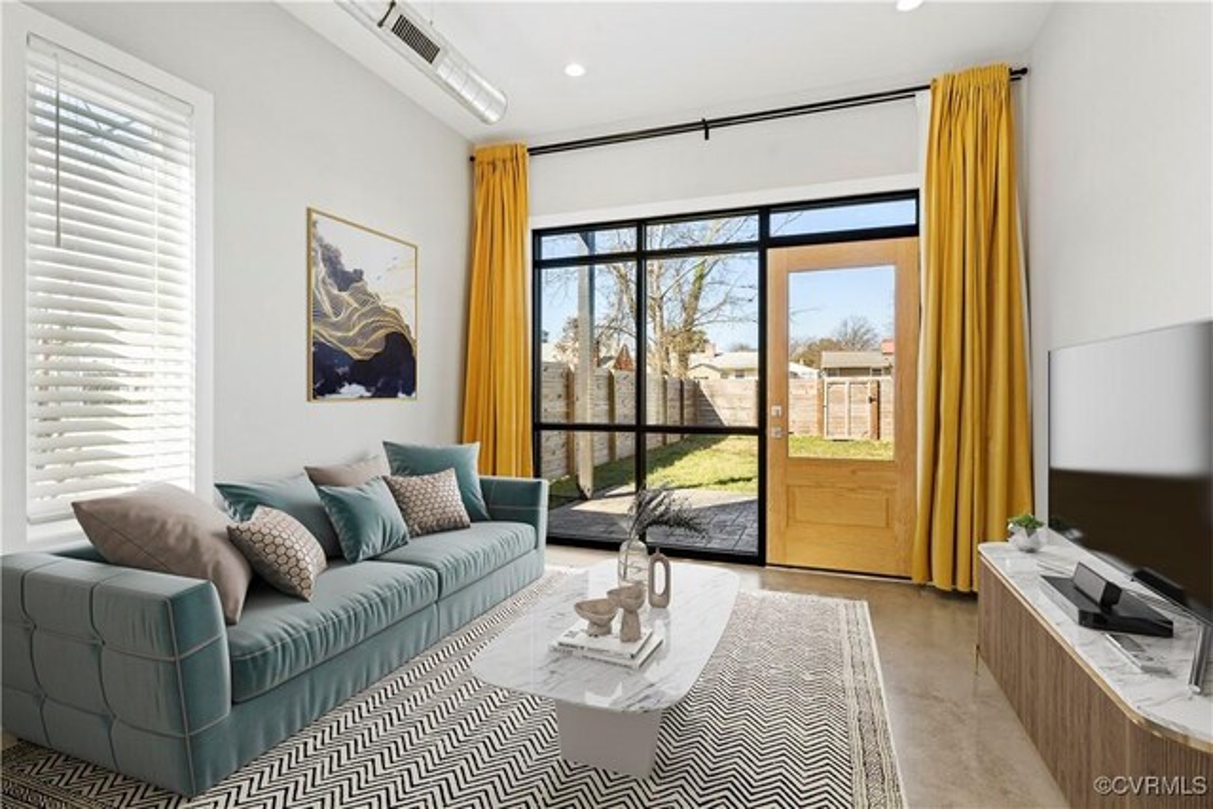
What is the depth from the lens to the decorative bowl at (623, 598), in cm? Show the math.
Edges: (607, 596), (645, 596)
True size parallel to the image plane ≈ 12.0 cm
Size in pixels = 645 - 607 = 38 px
Focal length ≈ 610 px
Depth = focal length * true size / size in pixels = 610 * 12.0 / 38 = 192.6 cm
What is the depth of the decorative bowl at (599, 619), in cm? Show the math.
Edges: (574, 608), (618, 608)
True size parallel to the image plane ≈ 13.8 cm
Size in pixels = 618 - 574 = 44 px
Depth = focal length * true size / size in pixels = 610 * 13.8 / 44 = 191.3 cm
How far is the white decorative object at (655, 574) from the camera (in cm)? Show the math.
Edges: (660, 551), (658, 608)
True size parallel to the image plane ≈ 20.7 cm
Size in pixels = sqrt((660 - 658)^2 + (608 - 551)^2) = 57 px
Depth = focal length * true size / size in pixels = 610 * 20.7 / 57 = 221.5 cm
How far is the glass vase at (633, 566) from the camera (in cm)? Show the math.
Edges: (633, 537), (631, 584)
True size parallel to the image plane ≈ 17.6 cm
Size in pixels = sqrt((633 - 631)^2 + (584 - 537)^2) = 47 px
Depth = focal length * true size / size in pixels = 610 * 17.6 / 47 = 228.4 cm
